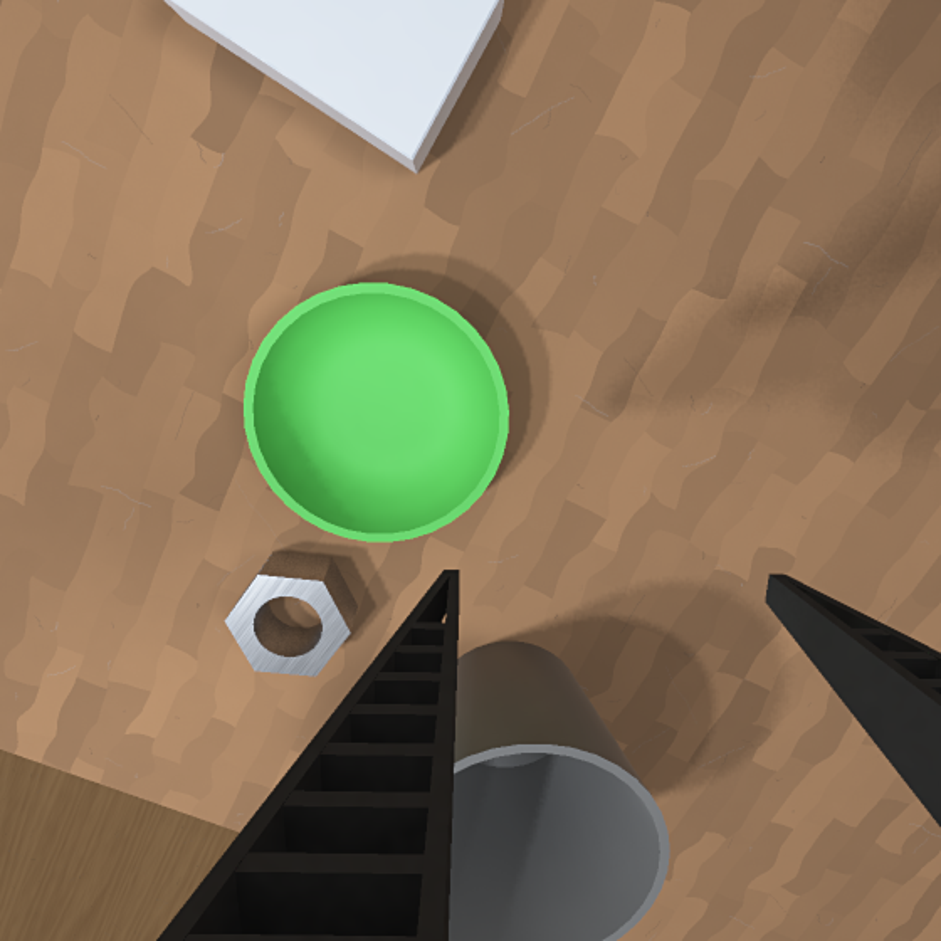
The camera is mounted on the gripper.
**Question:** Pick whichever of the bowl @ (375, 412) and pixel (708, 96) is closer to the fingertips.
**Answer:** the bowl

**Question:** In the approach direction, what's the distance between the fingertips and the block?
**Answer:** 8.7cm

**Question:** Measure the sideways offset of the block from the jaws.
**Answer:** 5.7cm to the left

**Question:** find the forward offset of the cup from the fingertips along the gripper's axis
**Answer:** 9.3cm

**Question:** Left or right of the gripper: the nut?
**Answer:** left

